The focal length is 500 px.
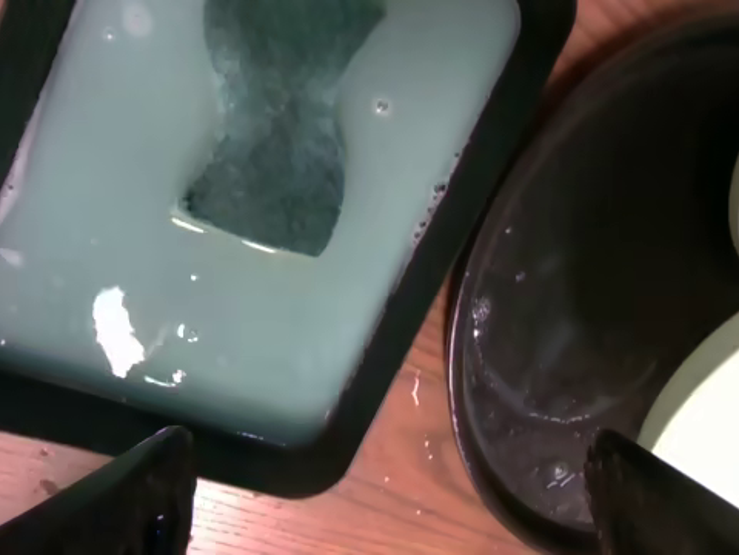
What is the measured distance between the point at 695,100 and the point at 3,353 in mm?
374

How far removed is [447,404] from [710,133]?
22.1 cm

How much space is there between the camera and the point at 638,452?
79 mm

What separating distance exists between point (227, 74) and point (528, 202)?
162mm

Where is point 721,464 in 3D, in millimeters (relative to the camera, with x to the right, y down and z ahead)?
(146, 77, 198)

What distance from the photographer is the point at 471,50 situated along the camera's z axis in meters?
0.24

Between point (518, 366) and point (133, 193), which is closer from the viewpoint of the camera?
point (133, 193)

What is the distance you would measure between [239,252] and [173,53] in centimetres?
8.9

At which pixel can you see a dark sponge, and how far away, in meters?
(273, 139), 0.227 meters

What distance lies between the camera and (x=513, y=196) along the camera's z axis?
26.2 centimetres

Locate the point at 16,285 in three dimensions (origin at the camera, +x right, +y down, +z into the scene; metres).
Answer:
(-0.153, 0.004, 0.221)

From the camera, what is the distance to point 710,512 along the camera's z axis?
6.1cm

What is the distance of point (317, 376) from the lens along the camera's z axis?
0.27 metres

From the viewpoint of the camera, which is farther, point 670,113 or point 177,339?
point 670,113

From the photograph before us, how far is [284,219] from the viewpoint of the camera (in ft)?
0.78

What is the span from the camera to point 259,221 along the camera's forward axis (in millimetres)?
237

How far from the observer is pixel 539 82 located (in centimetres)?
24.6

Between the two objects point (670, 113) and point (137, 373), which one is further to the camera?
point (670, 113)
